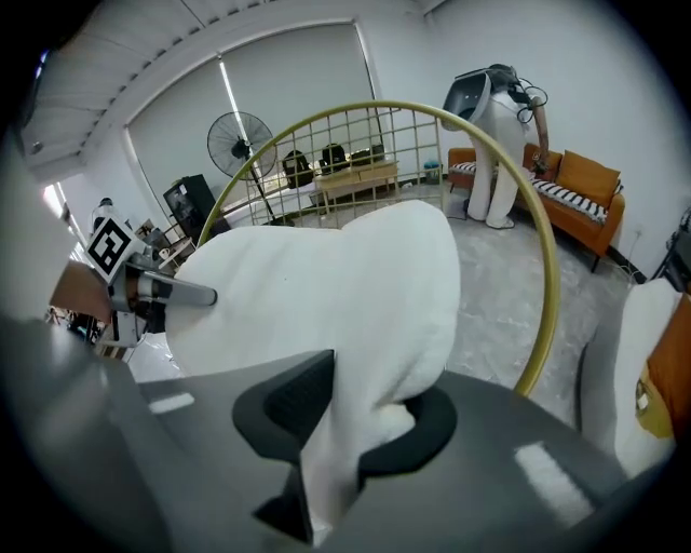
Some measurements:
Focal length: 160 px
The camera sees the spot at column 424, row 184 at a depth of 217 cm.
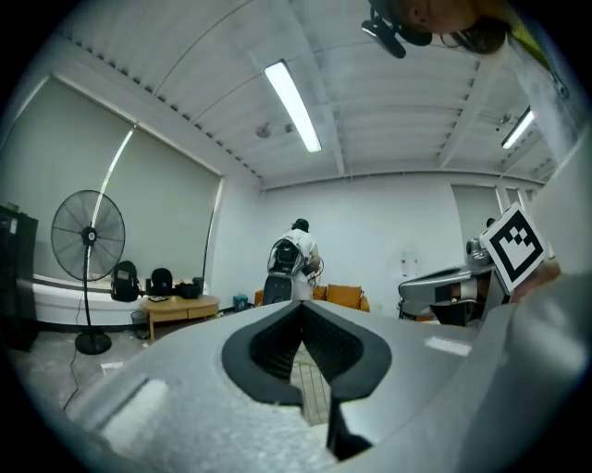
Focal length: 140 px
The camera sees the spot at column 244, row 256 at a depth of 280 cm.
